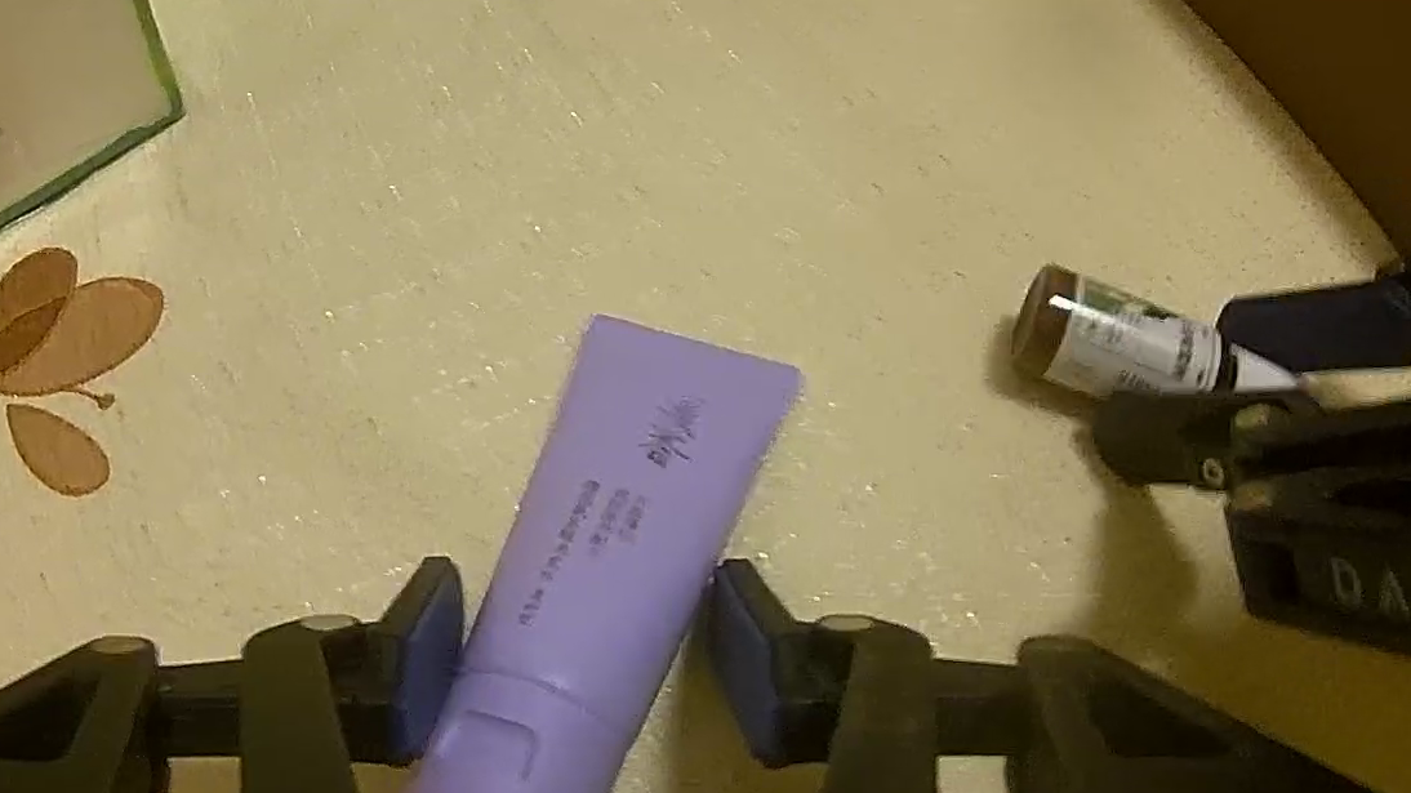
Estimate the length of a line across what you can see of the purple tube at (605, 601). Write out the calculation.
Physical span ~ 3.1 cm
Edge pixels: (498, 557), (686, 635)
Span in the image = sqrt((686 - 498)**2 + (635 - 557)**2) = 204 px
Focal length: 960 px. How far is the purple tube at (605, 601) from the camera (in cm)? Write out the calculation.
Distance = focal length * physical span / span in the image = 960 * 3.1 / 204 = 14.6 cm
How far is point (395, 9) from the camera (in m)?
0.289
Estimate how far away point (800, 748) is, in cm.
10.2
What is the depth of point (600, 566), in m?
0.143
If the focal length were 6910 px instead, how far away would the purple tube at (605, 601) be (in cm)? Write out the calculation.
Distance = focal length * physical span / span in the image = 6910 * 3.1 / 204 = 105.0 cm
